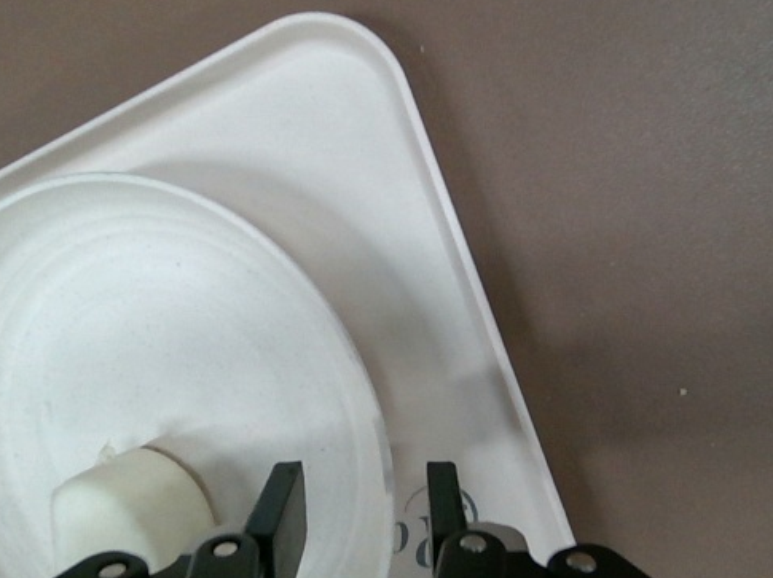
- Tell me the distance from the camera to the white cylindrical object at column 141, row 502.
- From the viewpoint of this photo, the white cylindrical object at column 141, row 502 is 19.8 cm away.
